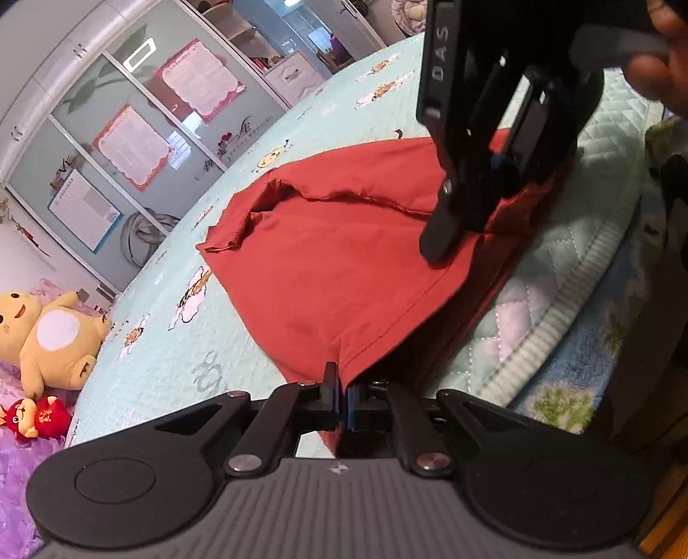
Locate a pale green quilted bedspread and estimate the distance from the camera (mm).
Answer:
[172, 366], 348 mm

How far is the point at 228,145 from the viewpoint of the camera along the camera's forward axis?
2.135 m

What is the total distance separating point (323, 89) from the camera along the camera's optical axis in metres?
1.232

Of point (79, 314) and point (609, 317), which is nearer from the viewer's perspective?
point (609, 317)

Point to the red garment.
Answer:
(327, 267)

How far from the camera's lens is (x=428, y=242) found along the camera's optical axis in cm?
16.2

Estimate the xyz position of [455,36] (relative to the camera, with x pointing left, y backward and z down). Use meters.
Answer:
(-0.040, -0.078, -0.087)

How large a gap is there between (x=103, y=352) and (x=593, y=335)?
4.077 ft

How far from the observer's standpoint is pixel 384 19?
1999mm

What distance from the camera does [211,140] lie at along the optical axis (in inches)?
81.48

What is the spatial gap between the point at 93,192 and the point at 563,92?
2713 millimetres

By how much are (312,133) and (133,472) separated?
72.1 cm

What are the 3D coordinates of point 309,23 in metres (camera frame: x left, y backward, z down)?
(0.288, -2.287, -2.631)

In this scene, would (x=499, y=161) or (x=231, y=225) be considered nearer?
(x=499, y=161)

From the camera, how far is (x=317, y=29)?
2.348 meters

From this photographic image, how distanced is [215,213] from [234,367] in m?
0.649

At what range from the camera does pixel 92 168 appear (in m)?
1.750

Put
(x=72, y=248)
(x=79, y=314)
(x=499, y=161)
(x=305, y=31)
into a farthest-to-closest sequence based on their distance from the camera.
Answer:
(x=305, y=31) → (x=72, y=248) → (x=79, y=314) → (x=499, y=161)

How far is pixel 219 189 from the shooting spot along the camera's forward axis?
1.121m
